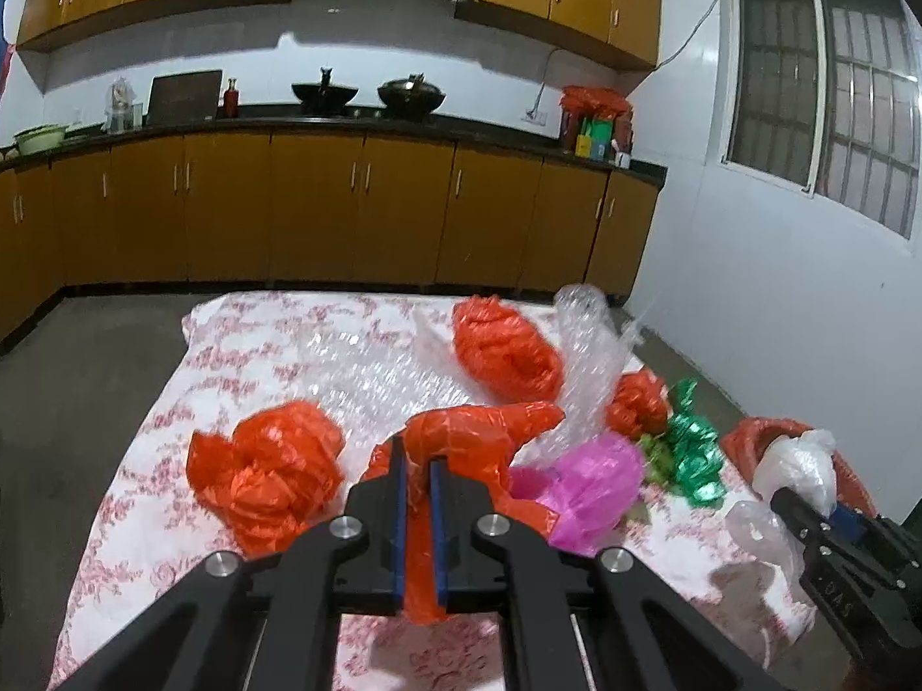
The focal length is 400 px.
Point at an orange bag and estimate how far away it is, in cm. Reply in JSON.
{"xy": [497, 345], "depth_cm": 29.7}
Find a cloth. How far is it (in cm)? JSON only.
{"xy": [400, 679], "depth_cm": 15.3}
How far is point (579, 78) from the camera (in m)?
1.862
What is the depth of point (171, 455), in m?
0.253
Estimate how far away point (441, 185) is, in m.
1.580
